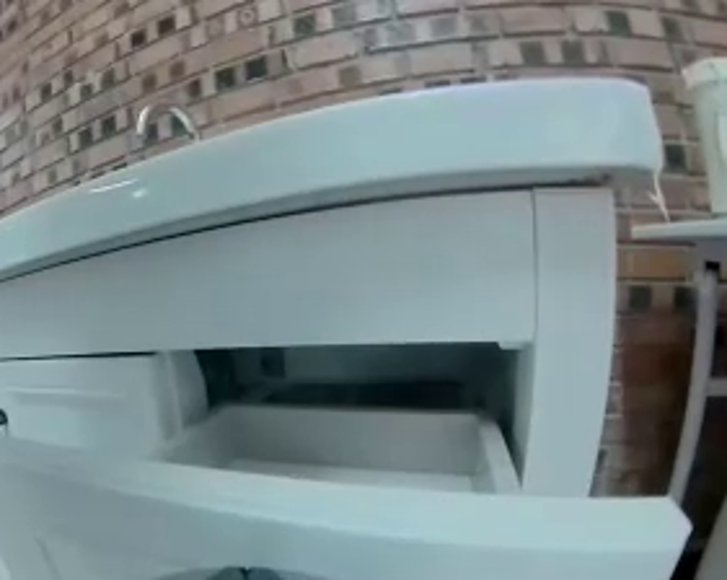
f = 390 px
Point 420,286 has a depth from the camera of 24.6 centimeters.
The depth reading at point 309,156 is 21.8 centimeters.
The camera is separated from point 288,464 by 33.0 centimeters.
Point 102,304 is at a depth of 28.4 centimeters.
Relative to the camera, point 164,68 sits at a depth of 73.8 centimeters.
